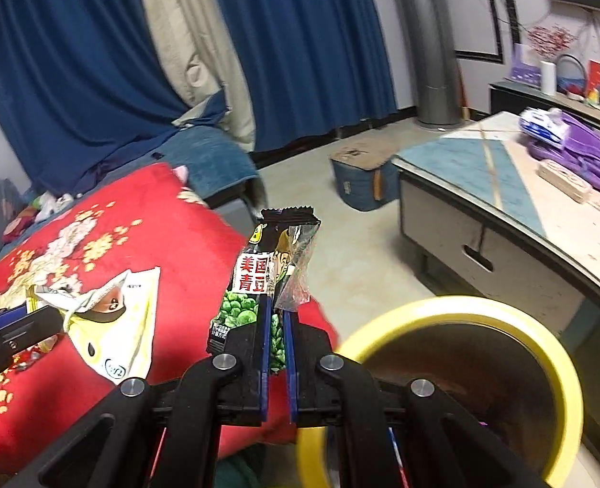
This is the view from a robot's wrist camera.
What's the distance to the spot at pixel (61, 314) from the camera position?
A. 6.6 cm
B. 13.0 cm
B
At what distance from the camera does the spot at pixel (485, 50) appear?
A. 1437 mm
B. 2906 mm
A
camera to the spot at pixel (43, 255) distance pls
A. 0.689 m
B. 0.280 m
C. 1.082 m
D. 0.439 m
D
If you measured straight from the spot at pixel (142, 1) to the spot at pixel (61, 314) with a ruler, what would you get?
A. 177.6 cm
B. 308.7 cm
A
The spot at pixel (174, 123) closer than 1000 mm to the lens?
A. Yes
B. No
B
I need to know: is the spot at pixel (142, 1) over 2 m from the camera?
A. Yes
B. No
B
